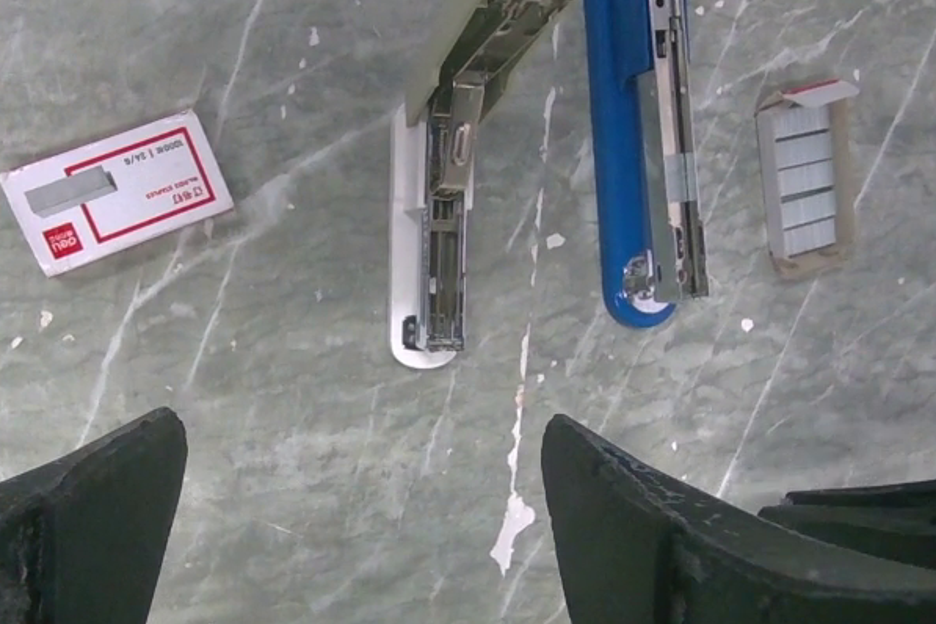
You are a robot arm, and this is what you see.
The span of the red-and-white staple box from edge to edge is 3.6 cm.
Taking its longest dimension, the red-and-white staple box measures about 6.8 cm.
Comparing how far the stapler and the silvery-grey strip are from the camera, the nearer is the silvery-grey strip.
